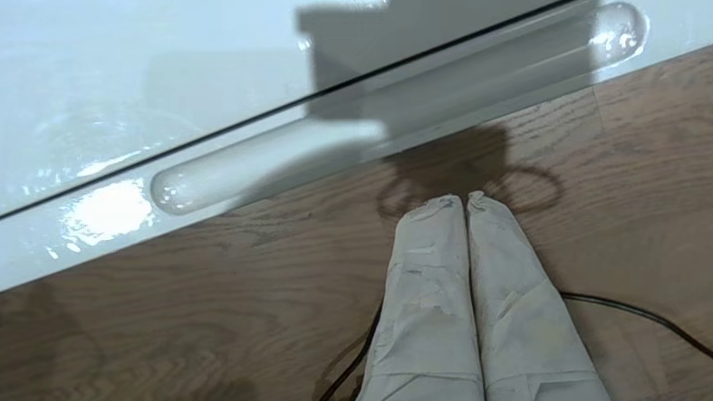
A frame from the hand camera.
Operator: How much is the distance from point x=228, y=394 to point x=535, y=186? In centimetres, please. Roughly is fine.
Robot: It comes to 56 centimetres.
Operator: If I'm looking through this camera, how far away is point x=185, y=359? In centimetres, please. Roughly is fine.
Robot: Roughly 91 centimetres from the viewpoint.
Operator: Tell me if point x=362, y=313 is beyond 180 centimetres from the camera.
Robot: Nope
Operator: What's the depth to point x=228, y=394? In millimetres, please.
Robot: It's about 909 millimetres away.
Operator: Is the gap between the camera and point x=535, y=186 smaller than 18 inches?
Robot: Nope
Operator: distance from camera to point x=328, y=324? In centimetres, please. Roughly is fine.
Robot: Its depth is about 84 centimetres.
